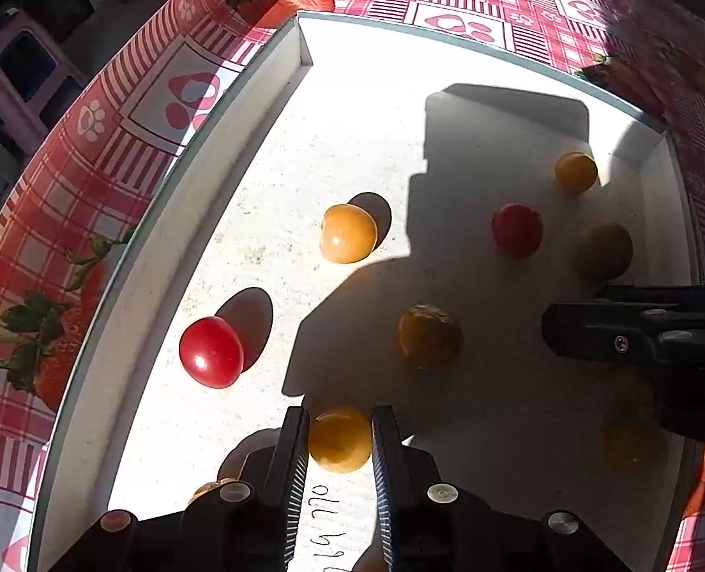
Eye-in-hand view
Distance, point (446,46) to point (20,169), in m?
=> About 1.357 m
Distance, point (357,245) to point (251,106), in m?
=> About 0.088 m
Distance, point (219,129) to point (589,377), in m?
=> About 0.175 m
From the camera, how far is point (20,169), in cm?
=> About 89.6 cm
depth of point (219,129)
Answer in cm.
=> About 14.5 cm
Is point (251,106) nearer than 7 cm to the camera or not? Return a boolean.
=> False
